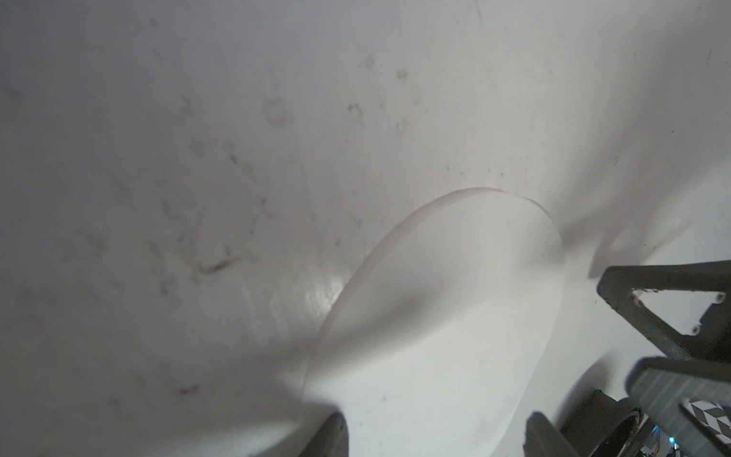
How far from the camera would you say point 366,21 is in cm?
6.7

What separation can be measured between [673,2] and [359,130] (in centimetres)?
14.6

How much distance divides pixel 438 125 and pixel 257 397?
0.078 metres

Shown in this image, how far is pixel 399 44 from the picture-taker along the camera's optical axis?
0.072 metres

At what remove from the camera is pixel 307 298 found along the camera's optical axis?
0.082 meters

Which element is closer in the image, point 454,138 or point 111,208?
point 111,208

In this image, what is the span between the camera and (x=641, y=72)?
0.386ft

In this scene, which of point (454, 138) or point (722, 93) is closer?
point (454, 138)

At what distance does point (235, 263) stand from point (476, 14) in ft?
0.257

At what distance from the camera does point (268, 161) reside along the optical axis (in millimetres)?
68

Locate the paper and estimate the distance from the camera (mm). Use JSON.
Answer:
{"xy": [433, 328], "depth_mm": 106}

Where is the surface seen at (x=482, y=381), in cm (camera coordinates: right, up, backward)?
(5.0, -6.1, -13.0)

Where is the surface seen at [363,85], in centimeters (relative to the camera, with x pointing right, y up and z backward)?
(0.0, 2.9, -7.1)

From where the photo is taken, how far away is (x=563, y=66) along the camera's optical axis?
9.6 centimetres

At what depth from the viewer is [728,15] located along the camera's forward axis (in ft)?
0.470

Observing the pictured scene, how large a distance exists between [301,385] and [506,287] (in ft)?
0.261

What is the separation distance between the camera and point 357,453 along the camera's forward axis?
0.107m

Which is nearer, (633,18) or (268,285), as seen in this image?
(268,285)
